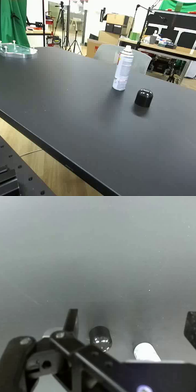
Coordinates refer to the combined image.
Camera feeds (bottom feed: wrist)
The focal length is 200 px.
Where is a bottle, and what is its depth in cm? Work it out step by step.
Location: (146, 351)
Endpoints: (133, 350), (156, 352)
Apparent span = sqrt((156 - 133)^2 + (352 - 350)^2) = 23 px
True span ≈ 5.7 cm
Distance = focal length * true span / apparent span = 200 * 5.7 / 23 = 49.6 cm
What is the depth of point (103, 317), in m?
0.49
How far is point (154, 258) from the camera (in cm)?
44.6
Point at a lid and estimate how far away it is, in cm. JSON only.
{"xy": [100, 339], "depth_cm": 45.8}
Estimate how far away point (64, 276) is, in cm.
44.2
